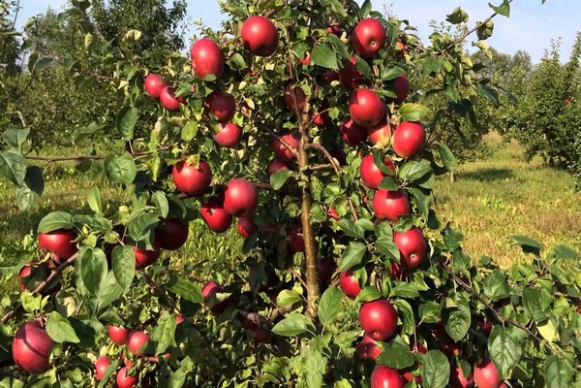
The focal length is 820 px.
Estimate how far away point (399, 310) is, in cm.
128.4
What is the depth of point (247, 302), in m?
1.659
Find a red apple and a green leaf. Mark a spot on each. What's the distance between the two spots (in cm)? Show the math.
Red apple: at (32, 347), depth ≈ 115.1 cm
Green leaf: at (504, 350), depth ≈ 123.6 cm
Offset in the image plane ≈ 68.7 cm
Depth offset = 123.6 − 115.1 = 8.5 cm
Distance = √(offset in the image plane² + depth offset²) = √(68.7² + 8.5²) = 69.2 cm
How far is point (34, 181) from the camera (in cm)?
115.6
